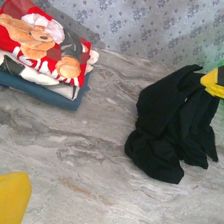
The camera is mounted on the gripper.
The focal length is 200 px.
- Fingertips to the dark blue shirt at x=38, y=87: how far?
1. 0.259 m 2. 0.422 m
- 2
